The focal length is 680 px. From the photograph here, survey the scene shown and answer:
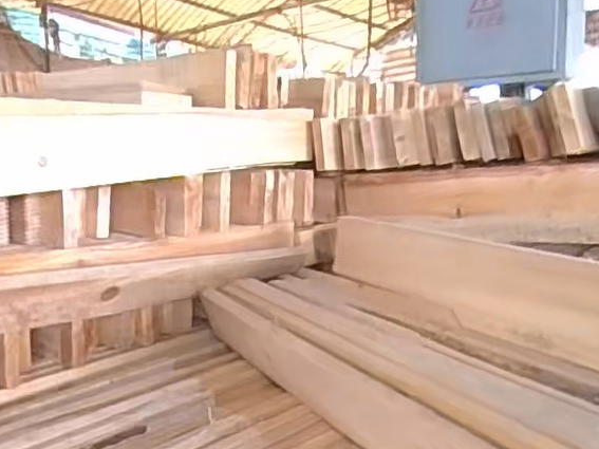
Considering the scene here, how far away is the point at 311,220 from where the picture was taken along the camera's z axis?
0.875 m

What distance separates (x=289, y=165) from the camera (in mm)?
808

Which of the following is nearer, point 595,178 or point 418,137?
point 595,178

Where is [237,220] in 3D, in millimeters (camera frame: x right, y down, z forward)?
(-70, -5, 755)

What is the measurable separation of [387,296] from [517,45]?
1.805m

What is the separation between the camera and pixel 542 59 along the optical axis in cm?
216.3

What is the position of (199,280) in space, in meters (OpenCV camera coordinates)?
(-0.099, 0.055, 0.656)

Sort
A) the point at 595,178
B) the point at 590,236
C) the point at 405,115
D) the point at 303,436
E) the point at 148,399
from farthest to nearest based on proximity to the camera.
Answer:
the point at 405,115, the point at 595,178, the point at 590,236, the point at 148,399, the point at 303,436

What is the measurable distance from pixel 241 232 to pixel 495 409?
0.425m

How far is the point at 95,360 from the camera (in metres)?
0.615

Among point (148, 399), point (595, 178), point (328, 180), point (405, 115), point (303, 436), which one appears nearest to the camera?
point (303, 436)

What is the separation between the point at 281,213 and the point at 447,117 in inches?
8.51

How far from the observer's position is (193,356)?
25.57 inches

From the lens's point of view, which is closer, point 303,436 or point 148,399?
point 303,436

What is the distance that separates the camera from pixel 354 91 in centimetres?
95.0

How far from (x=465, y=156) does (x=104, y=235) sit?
0.378m

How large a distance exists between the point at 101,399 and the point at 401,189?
0.431 metres

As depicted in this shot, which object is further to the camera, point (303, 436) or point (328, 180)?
point (328, 180)

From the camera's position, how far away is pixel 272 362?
0.541 metres

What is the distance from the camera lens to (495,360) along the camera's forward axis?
0.451m

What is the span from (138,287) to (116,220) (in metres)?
0.085

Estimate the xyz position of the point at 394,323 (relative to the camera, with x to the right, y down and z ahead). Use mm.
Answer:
(75, 79, 540)

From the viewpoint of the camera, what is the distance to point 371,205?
84.7cm
